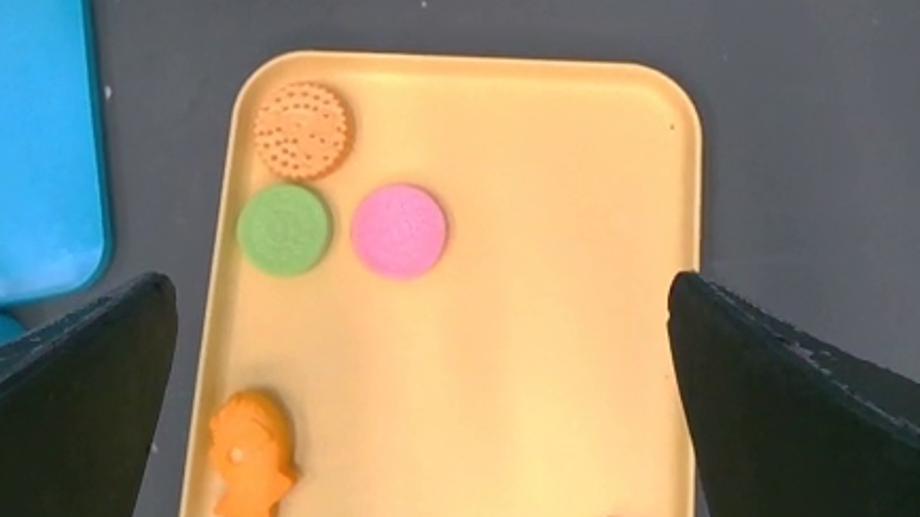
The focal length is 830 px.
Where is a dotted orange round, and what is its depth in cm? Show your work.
Position in the image: (302, 123)
Edge pixels: (303, 83), (303, 181)
Apparent span = 181 - 83 = 98 px
True span ≈ 4.8 cm
Distance = focal length * true span / apparent span = 830 * 4.8 / 98 = 40.7 cm
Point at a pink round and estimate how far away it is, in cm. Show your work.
Position in the image: (395, 223)
Edge pixels: (350, 232), (446, 232)
Apparent span = 446 - 350 = 96 px
True span ≈ 4.5 cm
Distance = focal length * true span / apparent span = 830 * 4.5 / 96 = 38.9 cm
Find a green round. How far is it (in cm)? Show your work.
Position in the image: (282, 223)
Edge pixels: (238, 229), (329, 229)
Apparent span = 329 - 238 = 91 px
True span ≈ 4.4 cm
Distance = focal length * true span / apparent span = 830 * 4.4 / 91 = 40.1 cm
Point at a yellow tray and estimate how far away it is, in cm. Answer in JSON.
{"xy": [486, 405], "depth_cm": 37.2}
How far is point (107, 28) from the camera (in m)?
0.433
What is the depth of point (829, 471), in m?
0.090
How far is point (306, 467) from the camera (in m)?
0.374
